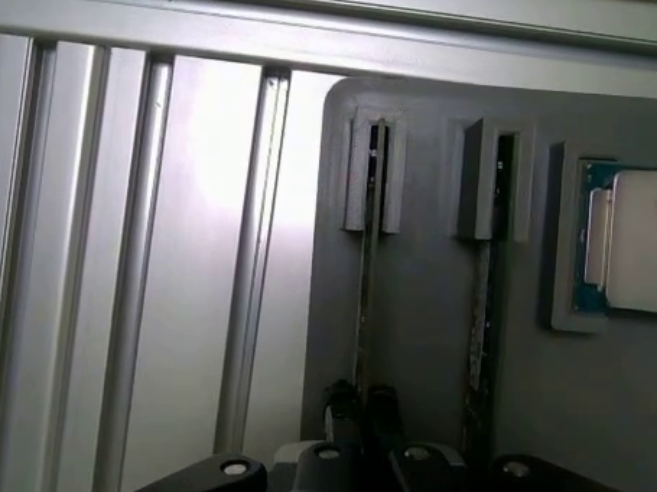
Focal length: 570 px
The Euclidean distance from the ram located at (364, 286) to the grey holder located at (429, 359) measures 1.2 in.
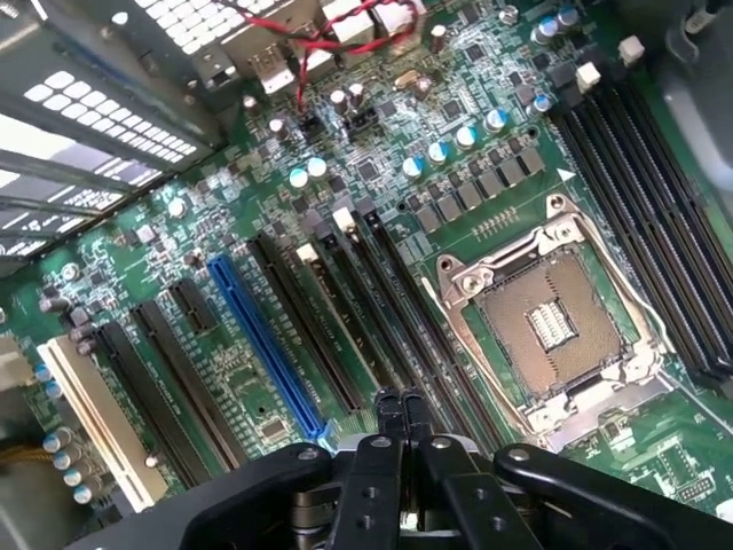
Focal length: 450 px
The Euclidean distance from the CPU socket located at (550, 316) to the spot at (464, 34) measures 5.2 in.
